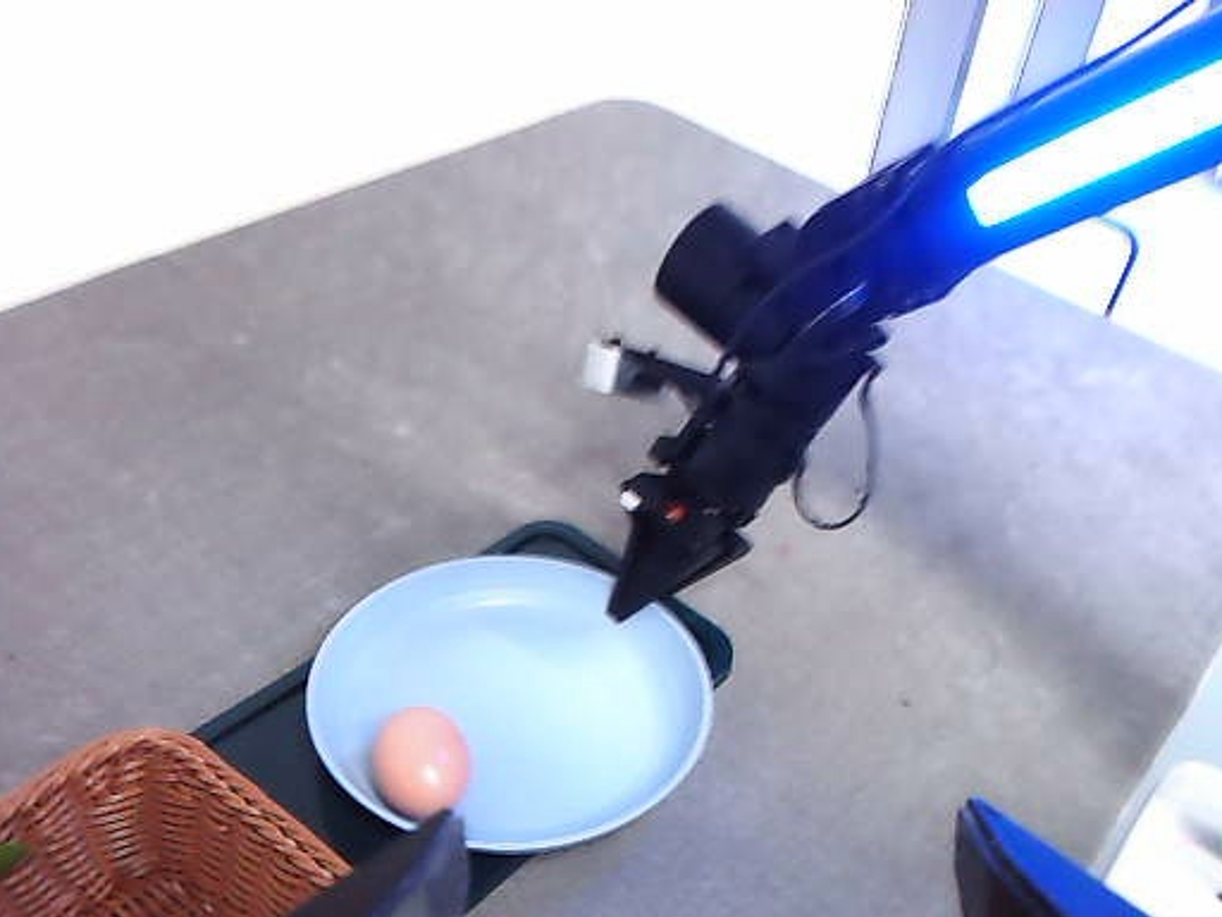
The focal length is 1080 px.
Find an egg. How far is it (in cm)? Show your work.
Pixel: (418, 753)
Edges: (371, 762), (468, 762)
Size in pixels = 468 − 371 = 97 px
True size ≈ 4.6 cm
Distance = focal length × true size / size in pixels = 1080 × 4.6 / 97 = 51.2 cm
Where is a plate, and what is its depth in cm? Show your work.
Pixel: (583, 710)
Edges: (306, 704), (710, 704)
Size in pixels = 710 − 306 = 404 px
True size ≈ 20.5 cm
Distance = focal length × true size / size in pixels = 1080 × 20.5 / 404 = 54.8 cm
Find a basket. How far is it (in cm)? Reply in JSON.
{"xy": [163, 860], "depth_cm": 48.1}
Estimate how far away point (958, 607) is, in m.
0.695
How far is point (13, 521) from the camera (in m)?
0.624
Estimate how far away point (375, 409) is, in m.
0.744
